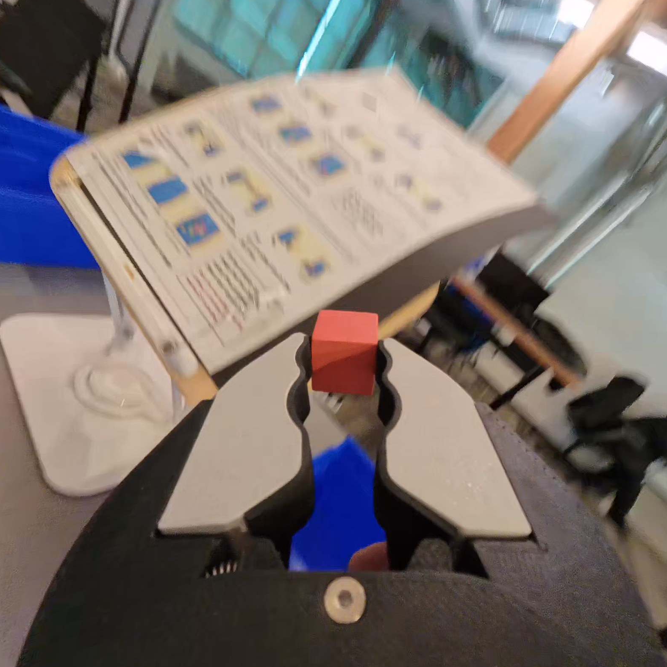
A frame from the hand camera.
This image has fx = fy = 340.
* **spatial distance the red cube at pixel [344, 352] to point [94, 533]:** 8.7 centimeters
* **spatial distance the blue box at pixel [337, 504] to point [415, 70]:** 545.5 centimeters
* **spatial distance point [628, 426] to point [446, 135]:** 387.7 centimeters
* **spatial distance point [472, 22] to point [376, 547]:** 442.3 centimeters
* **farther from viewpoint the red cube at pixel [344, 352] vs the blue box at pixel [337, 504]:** the blue box
